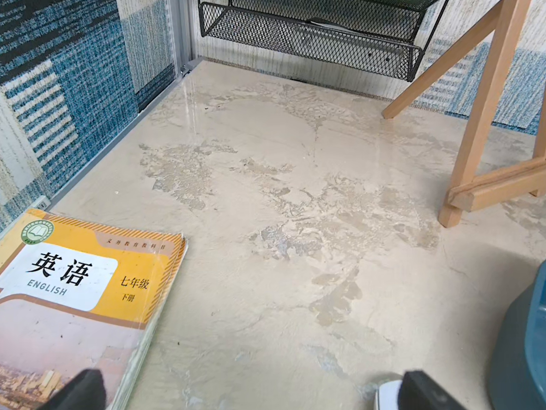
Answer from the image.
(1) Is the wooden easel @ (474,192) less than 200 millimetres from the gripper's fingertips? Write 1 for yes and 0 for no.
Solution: 0
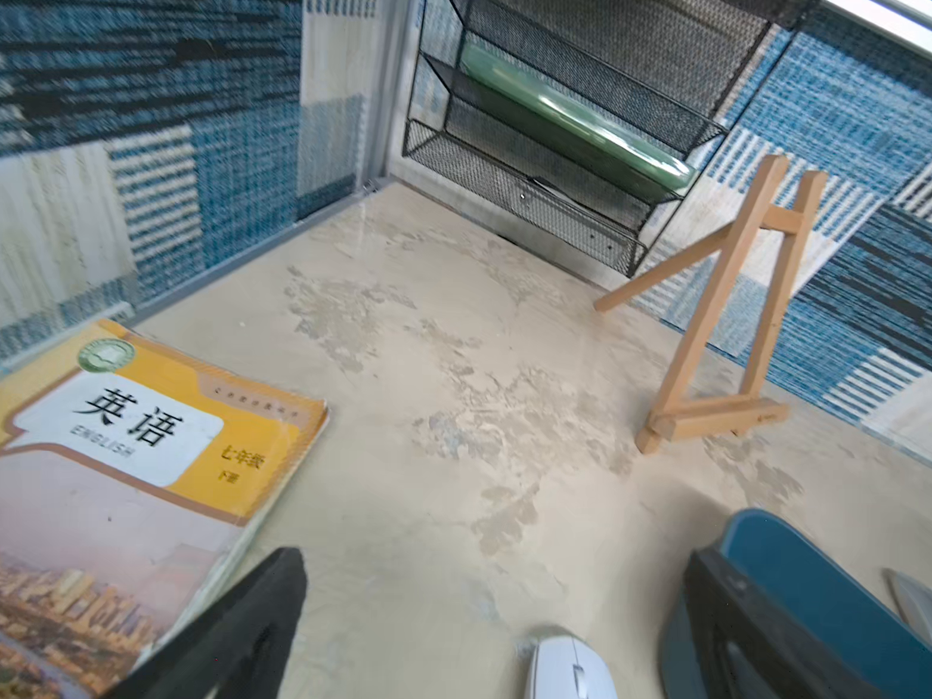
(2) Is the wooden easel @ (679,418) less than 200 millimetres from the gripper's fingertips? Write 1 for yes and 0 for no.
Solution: 0
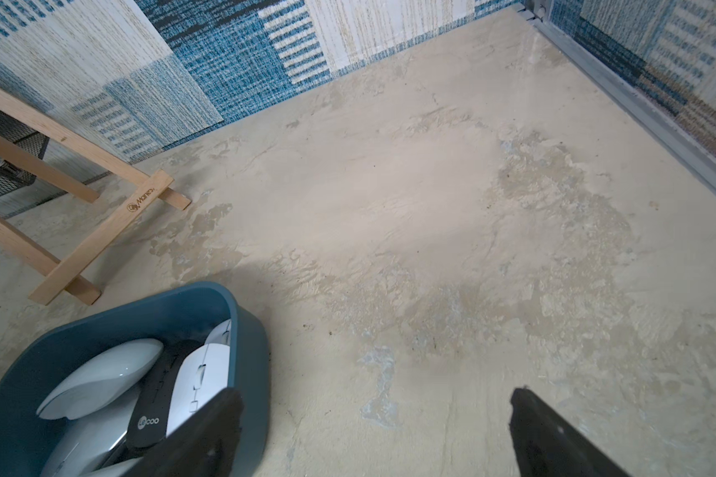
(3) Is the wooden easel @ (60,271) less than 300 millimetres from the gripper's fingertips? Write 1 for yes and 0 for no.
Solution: 0
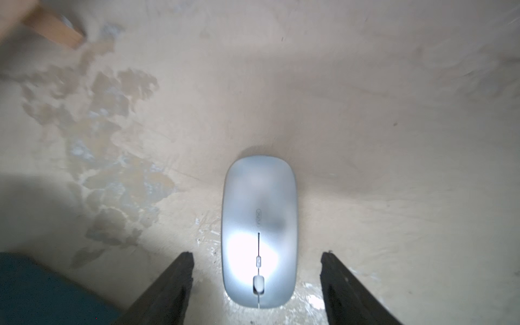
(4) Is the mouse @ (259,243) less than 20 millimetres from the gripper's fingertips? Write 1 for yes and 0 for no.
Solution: 0
